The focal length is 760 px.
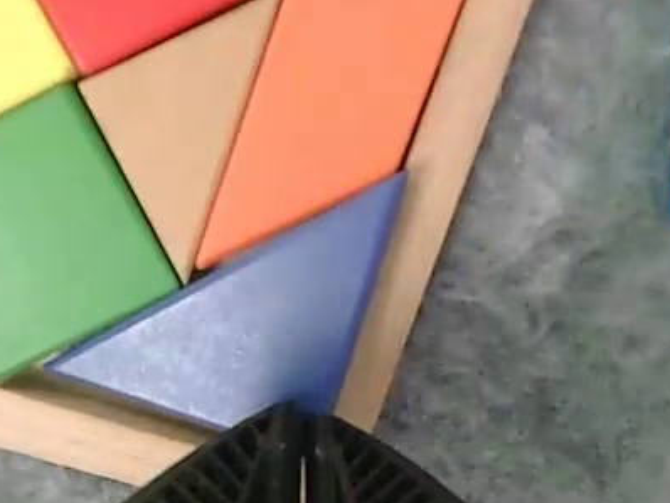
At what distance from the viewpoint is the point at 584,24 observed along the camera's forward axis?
12.9 cm

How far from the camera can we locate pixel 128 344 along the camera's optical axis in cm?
12.3

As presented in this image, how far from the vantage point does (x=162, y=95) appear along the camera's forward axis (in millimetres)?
119

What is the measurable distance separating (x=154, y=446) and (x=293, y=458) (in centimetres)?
2.8

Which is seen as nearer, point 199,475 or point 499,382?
point 199,475

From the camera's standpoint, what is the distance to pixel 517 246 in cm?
13.3

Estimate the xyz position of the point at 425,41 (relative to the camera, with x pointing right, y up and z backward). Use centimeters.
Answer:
(1.4, 3.2, -11.8)

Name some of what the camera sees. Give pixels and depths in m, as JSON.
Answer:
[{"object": "orange parallelogram", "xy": [349, 73], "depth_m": 0.119}, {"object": "green square", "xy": [22, 226], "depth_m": 0.120}, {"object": "purple triangle", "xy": [248, 333], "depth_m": 0.123}]

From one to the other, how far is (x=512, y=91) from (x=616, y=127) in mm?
19

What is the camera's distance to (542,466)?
139 mm

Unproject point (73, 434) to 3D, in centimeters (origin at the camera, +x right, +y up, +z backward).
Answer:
(-4.4, -3.1, -12.7)

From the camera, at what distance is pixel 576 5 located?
0.128m

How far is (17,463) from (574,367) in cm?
10.2

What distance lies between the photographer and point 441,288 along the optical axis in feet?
0.439

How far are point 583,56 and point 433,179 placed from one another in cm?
3.4

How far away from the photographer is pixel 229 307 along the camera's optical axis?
12.2 cm
